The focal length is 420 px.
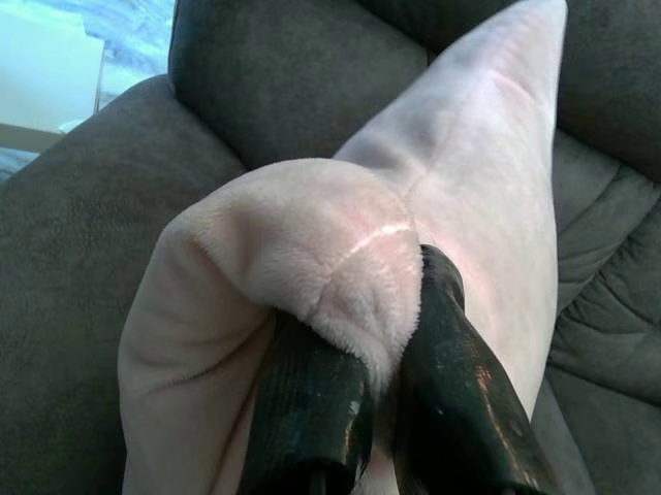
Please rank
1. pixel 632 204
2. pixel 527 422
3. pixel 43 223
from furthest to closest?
pixel 632 204 → pixel 43 223 → pixel 527 422

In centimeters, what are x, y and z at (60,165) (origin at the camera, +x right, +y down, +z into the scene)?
(-23.4, -6.8, 36.0)

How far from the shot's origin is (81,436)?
0.758 feet

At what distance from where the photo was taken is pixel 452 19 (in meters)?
0.420

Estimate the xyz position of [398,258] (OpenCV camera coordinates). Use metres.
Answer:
(0.010, 0.002, 0.063)

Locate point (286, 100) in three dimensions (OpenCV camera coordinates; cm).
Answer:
(-4.7, -14.9, 43.2)

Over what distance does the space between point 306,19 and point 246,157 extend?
0.501 feet

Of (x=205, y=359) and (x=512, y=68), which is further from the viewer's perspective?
(x=512, y=68)

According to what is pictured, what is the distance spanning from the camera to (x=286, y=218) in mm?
66

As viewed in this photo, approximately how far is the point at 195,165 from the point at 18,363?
24.1 cm

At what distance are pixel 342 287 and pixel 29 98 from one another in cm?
80.3

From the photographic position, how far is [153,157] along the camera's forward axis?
399 millimetres

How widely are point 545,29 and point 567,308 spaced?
0.500m

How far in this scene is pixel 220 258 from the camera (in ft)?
0.244

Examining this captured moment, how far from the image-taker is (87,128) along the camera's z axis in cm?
41.2

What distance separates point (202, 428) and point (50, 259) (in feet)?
0.827

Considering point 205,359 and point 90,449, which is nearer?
point 205,359

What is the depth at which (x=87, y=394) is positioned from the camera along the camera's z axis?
24.5 centimetres

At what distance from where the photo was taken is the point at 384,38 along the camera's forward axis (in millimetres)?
435

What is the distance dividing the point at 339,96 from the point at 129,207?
233mm

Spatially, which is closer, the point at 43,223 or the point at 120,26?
the point at 43,223

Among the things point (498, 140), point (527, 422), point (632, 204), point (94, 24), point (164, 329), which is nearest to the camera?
point (527, 422)

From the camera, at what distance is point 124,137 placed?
0.404 m
